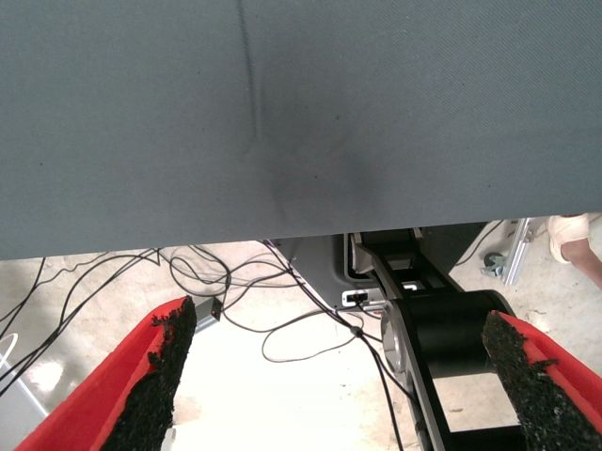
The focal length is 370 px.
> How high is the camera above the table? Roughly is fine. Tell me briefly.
The camera is 0.21 metres above the table.
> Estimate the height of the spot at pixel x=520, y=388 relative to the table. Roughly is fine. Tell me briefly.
Measured up from the table, the spot at pixel x=520, y=388 is at 0.16 metres.
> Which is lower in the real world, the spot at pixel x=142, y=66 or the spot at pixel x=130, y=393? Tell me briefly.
The one that's lower is the spot at pixel x=142, y=66.
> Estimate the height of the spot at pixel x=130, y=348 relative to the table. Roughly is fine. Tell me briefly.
Measured up from the table, the spot at pixel x=130, y=348 is at 0.16 metres.
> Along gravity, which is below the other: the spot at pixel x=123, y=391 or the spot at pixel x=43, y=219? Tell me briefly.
The one that's lower is the spot at pixel x=43, y=219.
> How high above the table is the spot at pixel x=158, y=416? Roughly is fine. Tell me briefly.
Measured up from the table, the spot at pixel x=158, y=416 is at 0.16 metres.
